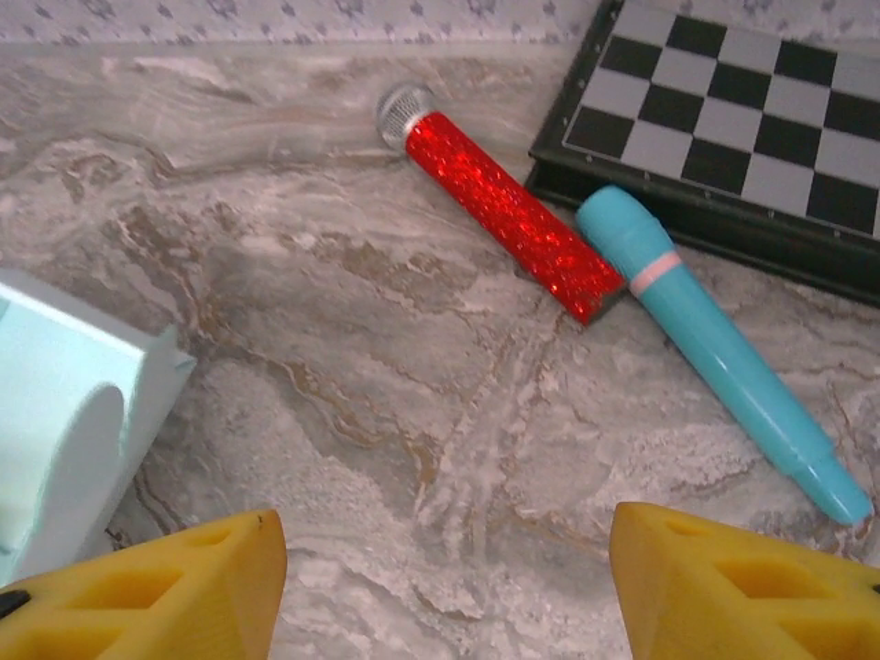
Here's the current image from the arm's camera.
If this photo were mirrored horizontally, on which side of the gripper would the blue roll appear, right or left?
left
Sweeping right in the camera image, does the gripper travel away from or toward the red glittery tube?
toward
